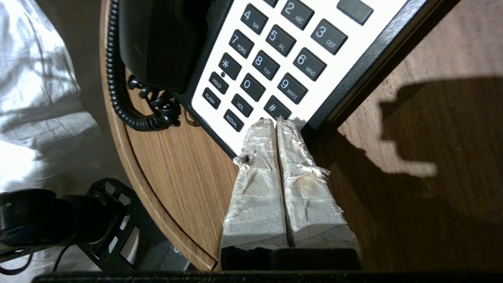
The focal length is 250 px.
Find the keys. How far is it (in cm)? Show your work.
Position in the image: (271, 65)
Endpoints: (255, 57), (275, 73)
Apparent span = √((275 - 255)² + (73 - 57)²) = 26 px
True span ≈ 1.4 cm
Depth = focal length · true span / apparent span = 250 · 1.4 / 26 = 13.5 cm
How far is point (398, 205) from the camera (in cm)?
15.0
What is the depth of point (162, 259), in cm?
43.3
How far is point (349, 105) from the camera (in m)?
0.154
